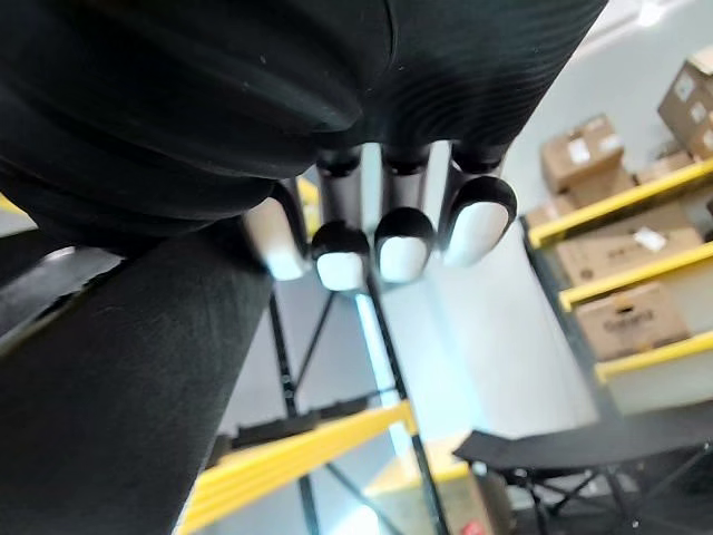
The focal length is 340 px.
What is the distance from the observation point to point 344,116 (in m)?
0.060

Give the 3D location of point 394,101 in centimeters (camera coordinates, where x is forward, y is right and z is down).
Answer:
(7.3, 1.0, -3.9)

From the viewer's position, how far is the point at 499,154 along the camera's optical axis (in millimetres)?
92

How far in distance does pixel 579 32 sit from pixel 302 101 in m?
0.056

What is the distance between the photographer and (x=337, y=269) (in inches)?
4.39

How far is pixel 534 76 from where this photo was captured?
0.224 feet

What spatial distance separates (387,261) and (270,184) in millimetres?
53

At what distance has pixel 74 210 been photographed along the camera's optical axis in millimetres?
62

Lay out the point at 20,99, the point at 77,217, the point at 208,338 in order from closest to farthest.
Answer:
1. the point at 20,99
2. the point at 77,217
3. the point at 208,338

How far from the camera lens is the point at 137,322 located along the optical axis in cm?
8.0

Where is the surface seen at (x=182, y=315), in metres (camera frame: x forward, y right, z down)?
(0.090, -0.045, 0.009)

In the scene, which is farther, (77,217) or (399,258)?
(399,258)

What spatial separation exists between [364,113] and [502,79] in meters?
0.029

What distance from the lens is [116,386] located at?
0.073 meters

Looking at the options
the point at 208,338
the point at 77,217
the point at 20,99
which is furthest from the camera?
the point at 208,338

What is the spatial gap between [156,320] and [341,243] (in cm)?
5.7

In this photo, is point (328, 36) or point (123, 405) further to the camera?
point (123, 405)

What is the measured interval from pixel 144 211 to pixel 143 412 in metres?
0.046

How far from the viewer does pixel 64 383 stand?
6.6 cm

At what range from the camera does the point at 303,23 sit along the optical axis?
1.78 inches

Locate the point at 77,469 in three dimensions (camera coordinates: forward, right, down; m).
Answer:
(0.064, -0.052, 0.036)

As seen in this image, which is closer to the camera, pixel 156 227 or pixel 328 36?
pixel 328 36
